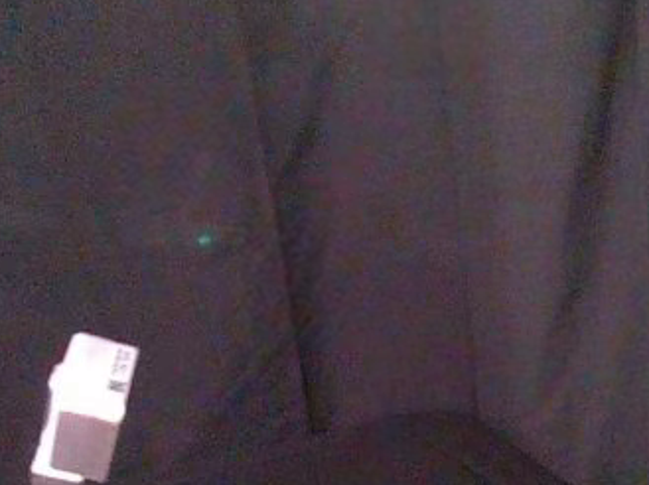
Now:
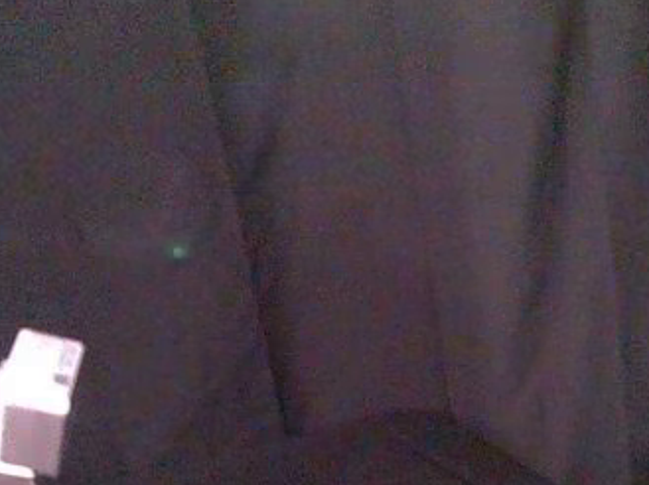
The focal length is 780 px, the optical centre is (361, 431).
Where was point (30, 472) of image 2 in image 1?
[79, 477]
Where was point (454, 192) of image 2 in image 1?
[492, 190]
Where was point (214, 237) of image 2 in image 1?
[246, 228]
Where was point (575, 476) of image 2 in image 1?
[598, 481]
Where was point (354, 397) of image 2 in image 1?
[379, 394]
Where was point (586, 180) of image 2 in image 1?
[627, 183]
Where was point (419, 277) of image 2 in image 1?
[451, 275]
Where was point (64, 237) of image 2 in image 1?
[95, 223]
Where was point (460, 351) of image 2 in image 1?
[489, 352]
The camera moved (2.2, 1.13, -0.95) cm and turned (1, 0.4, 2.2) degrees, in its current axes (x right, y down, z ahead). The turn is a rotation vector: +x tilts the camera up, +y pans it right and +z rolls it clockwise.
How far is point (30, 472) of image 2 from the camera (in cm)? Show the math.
Same point in image 1: (79, 477)
Lens distortion: small
Without the rotation = (79, 477) rotated by (-1, -0.4, -2.2) degrees = (75, 502)
Parallax in x = 75 − 30 = 45 px
Pixels from centre = 75 − 361 = -286 px
Depth = (focal length × move right − pixels from centre × move ahead) / parallax = (780 × 2.2 − (-286) × (-0.95)) / 45 = (1716 − 271.7) / 45 = 1444.3 / 45 = 32.1 cm
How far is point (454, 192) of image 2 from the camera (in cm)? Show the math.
Same point in image 1: (492, 190)
Lens distortion: small
Without the rotation = (492, 190) rotated by (-1, -0.4, -2.2) degrees = (477, 200)
Parallax in x = 477 − 454 = 23 px
Pixels from centre = 477 − 361 = 116 px
Depth = (focal length × move right − pixels from centre × move ahead) / parallax = (780 × 2.2 − 116 × (-0.95)) / 23 = (1716 − (-110.2)) / 23 = 1826.2 / 23 = 79.4 cm
